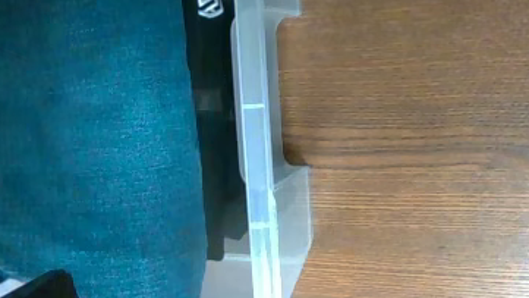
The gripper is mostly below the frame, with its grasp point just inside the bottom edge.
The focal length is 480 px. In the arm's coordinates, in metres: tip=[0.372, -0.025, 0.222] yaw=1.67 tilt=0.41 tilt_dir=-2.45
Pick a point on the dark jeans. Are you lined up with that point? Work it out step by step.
Dark jeans: at (44, 80)
Spot straight below the gripper: (387, 144)
Gap right in the image ~ -0.155 m
Gap up in the image ~ 0.043 m
Image right, in the arm's axes = (cos(yaw), sin(yaw)) = (cos(1.67), sin(1.67)) = (-0.099, 0.995)
Image up, in the arm's axes = (-sin(yaw), cos(yaw)) = (-0.995, -0.099)
Move = gap right * image right + gap up * image up = -0.155 * (-0.099, 0.995) + 0.043 * (-0.995, -0.099) = (-0.027, -0.158) m
New position = tip + move = (0.372, -0.025) + (-0.027, -0.158) = (0.345, -0.183) m
Distance to move = sqrt((-0.027)**2 + (-0.158)**2) = 0.160 m
Lined up (within 0.02 m)? 0.160 >= 0.02, so no
